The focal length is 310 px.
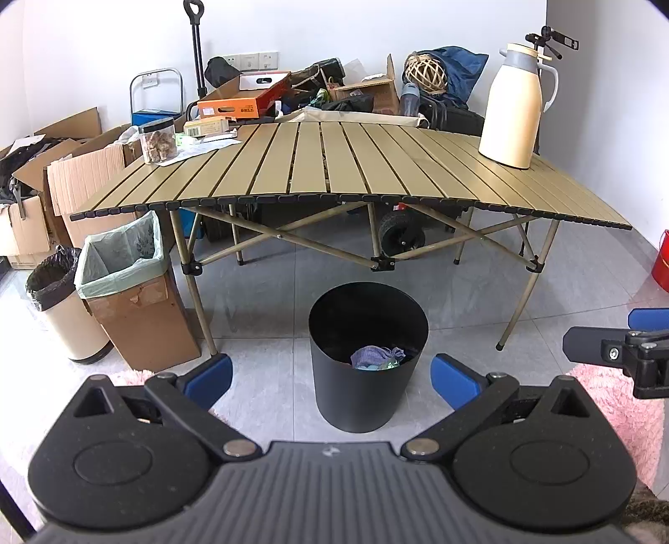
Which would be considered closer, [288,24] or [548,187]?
[548,187]

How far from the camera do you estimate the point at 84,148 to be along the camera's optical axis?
3.048 ft

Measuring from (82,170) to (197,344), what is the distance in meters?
0.728

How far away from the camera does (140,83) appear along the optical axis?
1101 mm

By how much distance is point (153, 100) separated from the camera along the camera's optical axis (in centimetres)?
117.6

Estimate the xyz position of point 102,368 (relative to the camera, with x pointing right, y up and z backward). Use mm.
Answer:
(-692, -267, -719)

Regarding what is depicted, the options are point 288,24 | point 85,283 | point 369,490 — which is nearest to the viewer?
point 369,490

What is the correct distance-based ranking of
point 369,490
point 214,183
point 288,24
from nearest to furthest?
point 369,490
point 214,183
point 288,24

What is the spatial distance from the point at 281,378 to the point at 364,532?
2.509 feet

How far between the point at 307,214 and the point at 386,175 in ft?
3.108

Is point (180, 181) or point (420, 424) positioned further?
point (420, 424)

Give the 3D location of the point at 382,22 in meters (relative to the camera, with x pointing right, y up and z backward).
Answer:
(0.223, 1.163, -1.045)

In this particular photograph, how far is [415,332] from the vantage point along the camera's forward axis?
59.7 cm

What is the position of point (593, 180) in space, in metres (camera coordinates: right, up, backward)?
(2.185, 0.826, -1.841)

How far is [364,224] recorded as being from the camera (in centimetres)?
136.2

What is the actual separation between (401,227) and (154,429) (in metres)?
1.081

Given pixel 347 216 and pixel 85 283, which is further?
pixel 347 216

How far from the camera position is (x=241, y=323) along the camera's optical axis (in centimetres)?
89.9

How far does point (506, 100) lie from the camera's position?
556mm

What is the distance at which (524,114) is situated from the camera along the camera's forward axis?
55.1 centimetres

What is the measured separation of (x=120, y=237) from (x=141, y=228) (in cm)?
6.5

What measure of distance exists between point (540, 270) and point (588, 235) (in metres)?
1.361

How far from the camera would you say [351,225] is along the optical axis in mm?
1351
